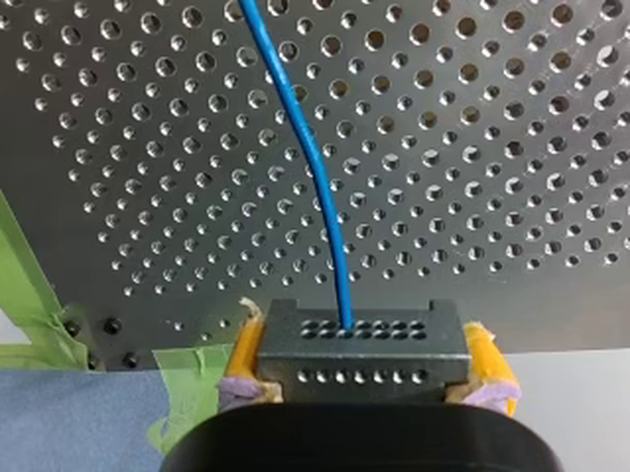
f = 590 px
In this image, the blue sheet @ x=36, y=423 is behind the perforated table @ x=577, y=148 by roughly nine inches.
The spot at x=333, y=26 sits eleven inches from the camera.
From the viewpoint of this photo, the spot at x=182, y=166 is thirteen inches away.
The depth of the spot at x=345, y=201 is twelve inches.
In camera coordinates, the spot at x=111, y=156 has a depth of thirteen inches.
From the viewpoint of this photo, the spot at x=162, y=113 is twelve inches away.
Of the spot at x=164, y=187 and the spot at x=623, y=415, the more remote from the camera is the spot at x=623, y=415.
